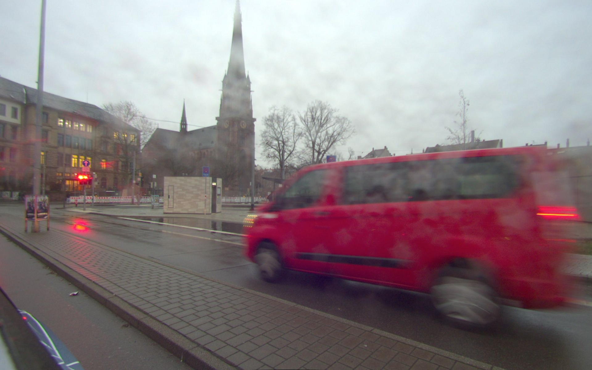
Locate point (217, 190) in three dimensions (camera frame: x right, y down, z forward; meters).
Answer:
(-5.99, 0.47, 24.81)

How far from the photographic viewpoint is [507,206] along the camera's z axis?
3.13 m

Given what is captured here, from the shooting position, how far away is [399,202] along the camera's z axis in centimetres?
383

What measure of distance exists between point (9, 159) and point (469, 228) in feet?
270

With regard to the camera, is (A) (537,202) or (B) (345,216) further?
(B) (345,216)

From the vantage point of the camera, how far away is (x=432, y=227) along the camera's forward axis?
3.50 m

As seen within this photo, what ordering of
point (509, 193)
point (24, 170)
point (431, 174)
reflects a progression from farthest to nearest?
1. point (24, 170)
2. point (431, 174)
3. point (509, 193)

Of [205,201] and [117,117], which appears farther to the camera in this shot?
[117,117]

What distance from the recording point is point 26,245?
8.15 meters

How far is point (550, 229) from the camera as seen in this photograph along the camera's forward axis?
2.94m

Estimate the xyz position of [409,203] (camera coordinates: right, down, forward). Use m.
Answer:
(1.43, 0.23, 3.73)

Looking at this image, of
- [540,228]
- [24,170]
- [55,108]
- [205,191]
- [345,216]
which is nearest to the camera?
[540,228]

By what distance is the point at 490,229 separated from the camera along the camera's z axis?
3.20m

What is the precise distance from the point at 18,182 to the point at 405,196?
77.0 m

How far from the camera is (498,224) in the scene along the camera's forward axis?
3.17 metres

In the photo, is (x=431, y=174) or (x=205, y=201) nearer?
(x=431, y=174)

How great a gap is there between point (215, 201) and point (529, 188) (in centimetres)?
2315

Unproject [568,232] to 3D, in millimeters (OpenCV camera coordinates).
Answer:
(2563, 439, 2847)

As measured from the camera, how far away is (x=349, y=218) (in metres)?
4.18

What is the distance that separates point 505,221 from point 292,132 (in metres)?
66.0

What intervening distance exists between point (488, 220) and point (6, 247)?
36.6ft

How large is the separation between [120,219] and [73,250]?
45.6 ft

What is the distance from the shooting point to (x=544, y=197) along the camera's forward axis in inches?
118
